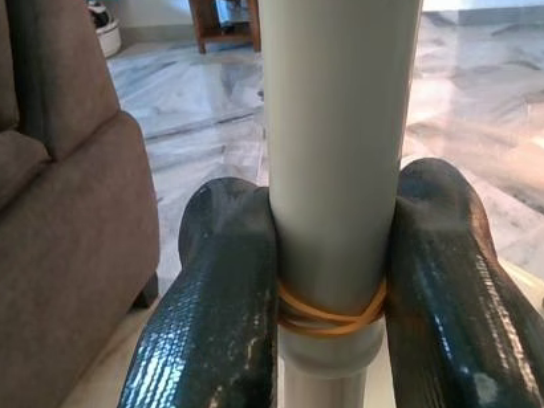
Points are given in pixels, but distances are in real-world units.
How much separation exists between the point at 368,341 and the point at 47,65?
85.3cm

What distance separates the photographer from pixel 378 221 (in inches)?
3.23

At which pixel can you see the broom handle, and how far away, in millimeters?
[332, 123], 71 millimeters

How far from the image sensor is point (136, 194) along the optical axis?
1.020m

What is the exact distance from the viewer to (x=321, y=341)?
0.094 m

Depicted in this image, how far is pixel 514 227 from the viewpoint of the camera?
4.082 ft

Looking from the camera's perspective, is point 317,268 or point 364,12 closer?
point 364,12

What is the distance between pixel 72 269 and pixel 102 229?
0.090 meters

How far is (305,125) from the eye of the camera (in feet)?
0.239

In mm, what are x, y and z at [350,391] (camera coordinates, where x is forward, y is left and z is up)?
(114, -17, -39)

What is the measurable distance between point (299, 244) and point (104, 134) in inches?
35.86

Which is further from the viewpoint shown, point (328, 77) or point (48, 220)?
point (48, 220)

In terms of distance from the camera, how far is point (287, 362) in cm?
10.8

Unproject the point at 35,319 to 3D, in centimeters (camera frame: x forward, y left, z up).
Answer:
(81.7, 34.9, -17.0)

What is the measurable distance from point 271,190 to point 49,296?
83.3cm

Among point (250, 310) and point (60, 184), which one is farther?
point (60, 184)

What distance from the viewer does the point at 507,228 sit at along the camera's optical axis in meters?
1.244

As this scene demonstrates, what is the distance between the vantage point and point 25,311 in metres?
0.800
